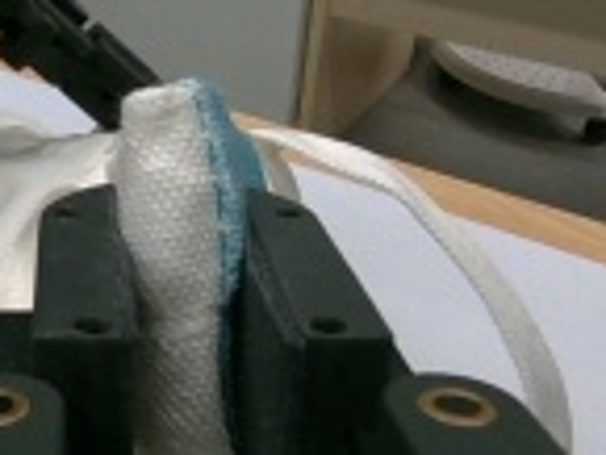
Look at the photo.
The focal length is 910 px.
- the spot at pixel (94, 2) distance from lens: 6 feet
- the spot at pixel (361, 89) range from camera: 7 feet
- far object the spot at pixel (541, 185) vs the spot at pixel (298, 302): the spot at pixel (541, 185)
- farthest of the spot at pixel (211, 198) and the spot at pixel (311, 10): the spot at pixel (311, 10)
